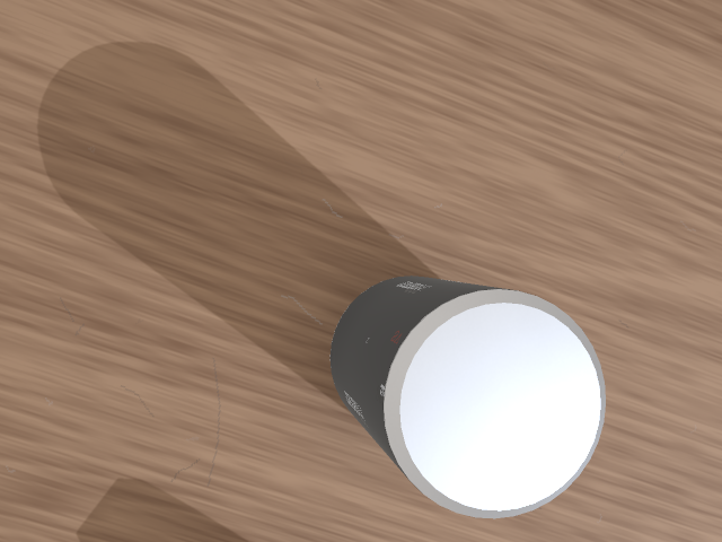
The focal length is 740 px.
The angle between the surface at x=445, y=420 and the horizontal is 0 deg.
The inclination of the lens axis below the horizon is 78 deg.
